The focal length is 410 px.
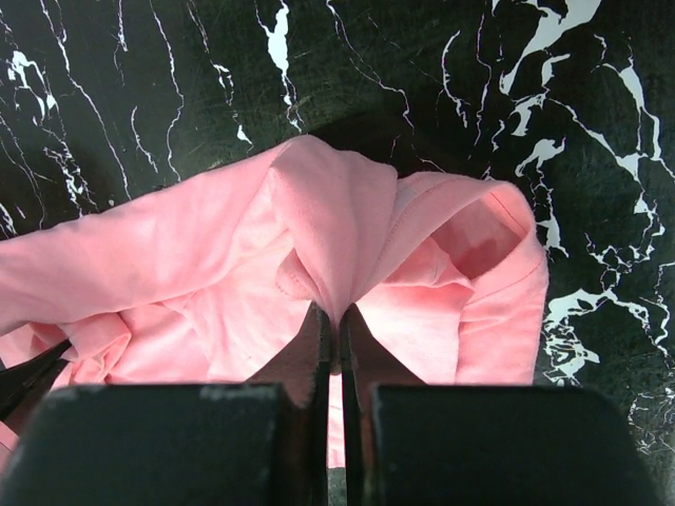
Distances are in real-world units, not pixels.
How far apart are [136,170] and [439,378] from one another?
0.23 m

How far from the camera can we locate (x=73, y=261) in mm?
300

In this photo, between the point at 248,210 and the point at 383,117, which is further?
the point at 248,210

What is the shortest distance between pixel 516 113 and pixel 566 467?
0.18 meters

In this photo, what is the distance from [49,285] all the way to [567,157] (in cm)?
35.2

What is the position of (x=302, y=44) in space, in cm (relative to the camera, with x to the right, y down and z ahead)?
(-1.9, -10.4, 20.1)

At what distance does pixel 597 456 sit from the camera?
31 mm

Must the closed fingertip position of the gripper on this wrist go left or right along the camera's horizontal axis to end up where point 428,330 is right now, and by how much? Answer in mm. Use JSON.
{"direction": "right", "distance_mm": 49}

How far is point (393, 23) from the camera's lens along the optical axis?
183 millimetres

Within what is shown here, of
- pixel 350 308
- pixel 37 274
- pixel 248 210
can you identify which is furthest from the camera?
pixel 37 274

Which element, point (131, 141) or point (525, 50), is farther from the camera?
point (131, 141)

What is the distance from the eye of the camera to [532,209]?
0.19 m

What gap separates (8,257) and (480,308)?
0.34 meters

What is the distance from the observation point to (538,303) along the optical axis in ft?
0.66

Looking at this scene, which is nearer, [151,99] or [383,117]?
[383,117]

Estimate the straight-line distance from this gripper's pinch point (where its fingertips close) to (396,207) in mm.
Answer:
54

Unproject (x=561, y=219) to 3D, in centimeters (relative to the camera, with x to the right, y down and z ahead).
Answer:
(10.2, -1.8, 19.1)

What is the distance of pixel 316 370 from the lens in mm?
86

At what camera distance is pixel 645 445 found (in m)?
0.22

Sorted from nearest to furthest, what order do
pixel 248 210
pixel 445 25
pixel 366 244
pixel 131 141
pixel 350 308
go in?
pixel 350 308
pixel 366 244
pixel 445 25
pixel 248 210
pixel 131 141

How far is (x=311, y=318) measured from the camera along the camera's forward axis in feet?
0.41

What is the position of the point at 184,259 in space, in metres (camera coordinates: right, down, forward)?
(-0.104, 0.002, 0.271)

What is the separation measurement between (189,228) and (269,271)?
0.193ft

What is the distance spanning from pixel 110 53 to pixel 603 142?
0.872 feet

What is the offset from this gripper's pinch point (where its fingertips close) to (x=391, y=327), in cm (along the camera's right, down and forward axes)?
(3.0, 1.9, 8.1)

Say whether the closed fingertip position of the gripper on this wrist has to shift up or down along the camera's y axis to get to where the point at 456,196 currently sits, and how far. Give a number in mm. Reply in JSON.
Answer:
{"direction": "up", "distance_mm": 46}

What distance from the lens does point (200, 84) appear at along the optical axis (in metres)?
0.23
